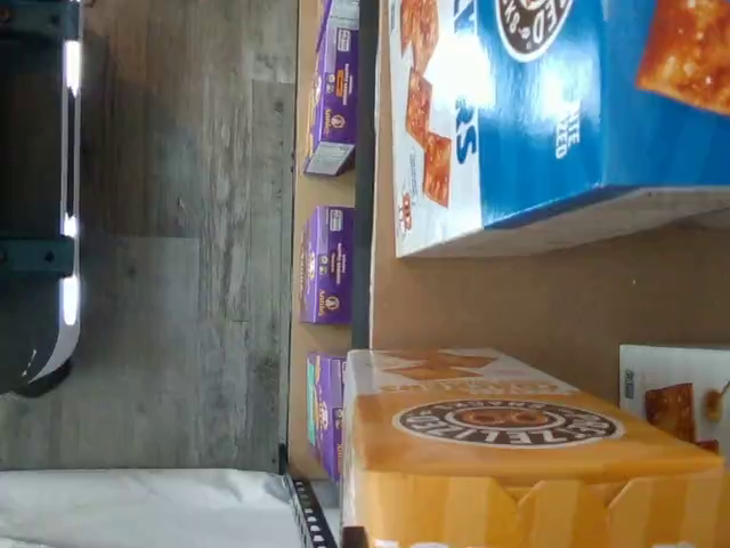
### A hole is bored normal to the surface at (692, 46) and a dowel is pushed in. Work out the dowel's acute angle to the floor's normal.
11 degrees

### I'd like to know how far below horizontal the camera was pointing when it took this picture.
80 degrees

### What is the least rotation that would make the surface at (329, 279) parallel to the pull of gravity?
88 degrees

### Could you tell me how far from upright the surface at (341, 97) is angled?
89 degrees

